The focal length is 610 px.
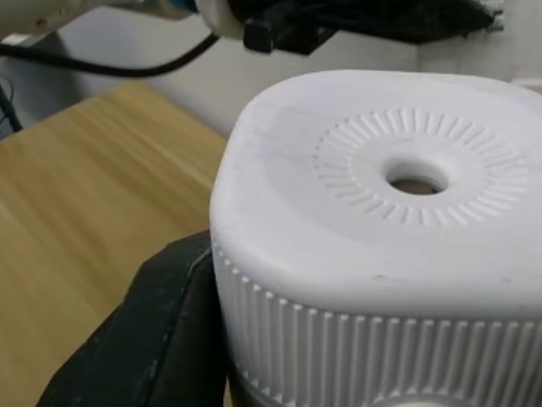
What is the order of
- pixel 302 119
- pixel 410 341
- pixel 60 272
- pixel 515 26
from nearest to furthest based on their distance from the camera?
1. pixel 410 341
2. pixel 302 119
3. pixel 515 26
4. pixel 60 272

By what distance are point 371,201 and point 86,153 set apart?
57.0cm

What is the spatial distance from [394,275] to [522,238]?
0.017m

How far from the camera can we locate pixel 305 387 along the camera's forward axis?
72 millimetres

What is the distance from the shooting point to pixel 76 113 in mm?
671

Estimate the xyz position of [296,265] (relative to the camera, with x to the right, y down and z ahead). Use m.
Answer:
(0.003, 0.007, 0.066)

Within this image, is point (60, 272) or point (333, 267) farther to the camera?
point (60, 272)

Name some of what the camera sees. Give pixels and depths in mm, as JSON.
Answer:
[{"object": "mosquito repellent heater", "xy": [422, 269], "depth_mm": 64}]

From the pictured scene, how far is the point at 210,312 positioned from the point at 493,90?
0.061 metres

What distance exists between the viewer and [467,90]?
0.102 metres

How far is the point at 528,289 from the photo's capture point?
0.206 feet

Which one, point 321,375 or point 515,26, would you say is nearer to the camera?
point 321,375

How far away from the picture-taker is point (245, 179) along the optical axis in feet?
0.261

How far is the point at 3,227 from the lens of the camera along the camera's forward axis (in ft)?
1.773

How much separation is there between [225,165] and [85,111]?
24.57 inches

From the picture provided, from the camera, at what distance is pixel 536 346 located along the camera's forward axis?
0.212 feet

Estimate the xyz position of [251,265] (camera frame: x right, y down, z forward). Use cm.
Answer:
(-0.2, 0.7, 6.9)

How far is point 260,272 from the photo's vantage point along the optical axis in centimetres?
6.8
